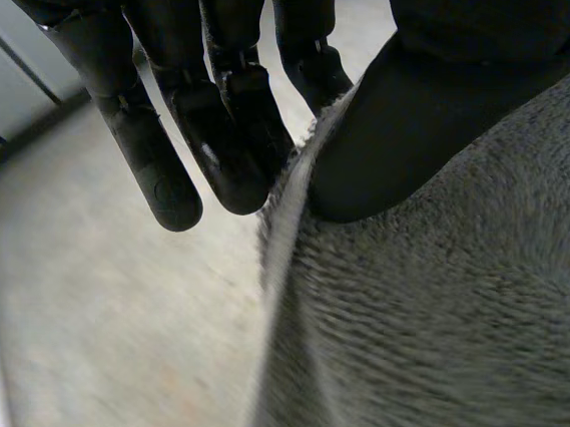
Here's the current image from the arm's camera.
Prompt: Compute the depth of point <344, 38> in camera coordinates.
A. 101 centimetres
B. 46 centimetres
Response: A. 101 centimetres

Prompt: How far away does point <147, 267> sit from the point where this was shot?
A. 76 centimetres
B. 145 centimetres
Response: A. 76 centimetres

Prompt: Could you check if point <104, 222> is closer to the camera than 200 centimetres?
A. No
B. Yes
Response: B. Yes

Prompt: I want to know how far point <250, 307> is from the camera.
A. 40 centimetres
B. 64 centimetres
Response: B. 64 centimetres

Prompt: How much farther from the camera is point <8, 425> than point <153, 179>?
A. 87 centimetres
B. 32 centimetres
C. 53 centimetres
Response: C. 53 centimetres

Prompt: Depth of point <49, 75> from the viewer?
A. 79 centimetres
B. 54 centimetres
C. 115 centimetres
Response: C. 115 centimetres

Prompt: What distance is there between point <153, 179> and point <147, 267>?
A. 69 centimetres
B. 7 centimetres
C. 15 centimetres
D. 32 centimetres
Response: A. 69 centimetres

